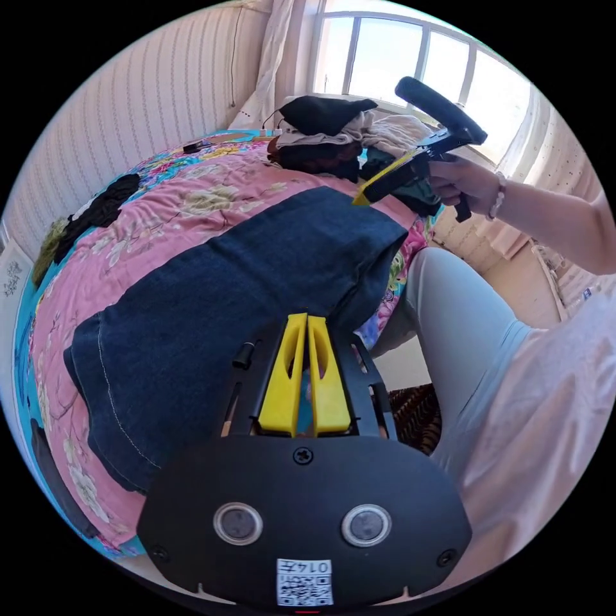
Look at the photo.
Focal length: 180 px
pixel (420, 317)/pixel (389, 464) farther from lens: Pixel (420, 317)
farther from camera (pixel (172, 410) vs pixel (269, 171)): Pixel (269, 171)
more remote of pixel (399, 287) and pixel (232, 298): Pixel (399, 287)
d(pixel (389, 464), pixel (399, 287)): 0.420 metres
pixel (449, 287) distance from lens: 0.306 metres
